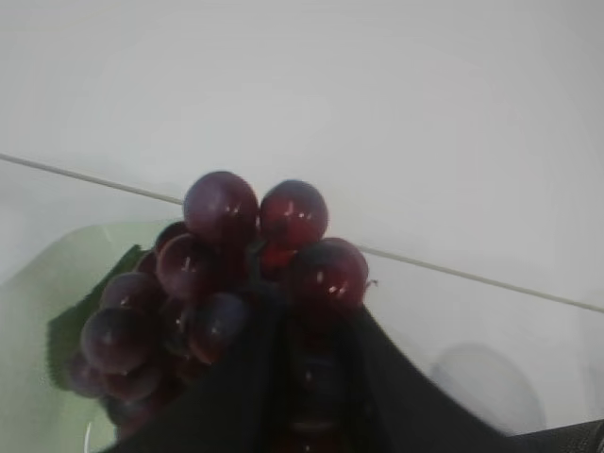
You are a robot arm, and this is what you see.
Q1. Is the separation between the plate at (x=47, y=293) and the tool tip below 0.26 m? Format: JSON
A1. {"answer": true}

